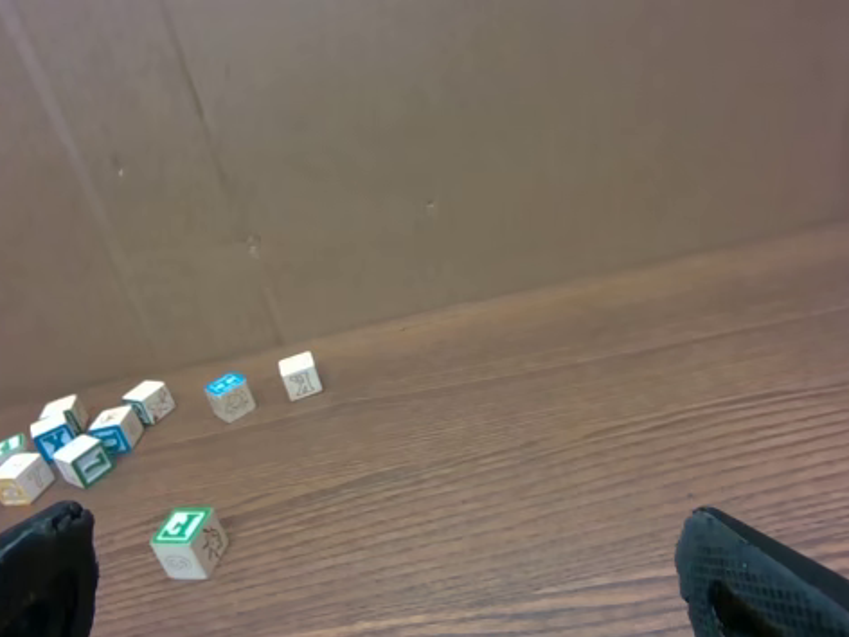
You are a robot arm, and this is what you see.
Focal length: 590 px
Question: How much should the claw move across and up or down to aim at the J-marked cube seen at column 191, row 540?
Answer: left by 13 cm, down by 19 cm

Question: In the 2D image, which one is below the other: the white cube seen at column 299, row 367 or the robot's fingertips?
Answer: the robot's fingertips

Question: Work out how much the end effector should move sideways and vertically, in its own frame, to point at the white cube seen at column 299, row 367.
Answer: left by 9 cm, down by 18 cm

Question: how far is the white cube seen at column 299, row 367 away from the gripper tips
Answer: 43 cm

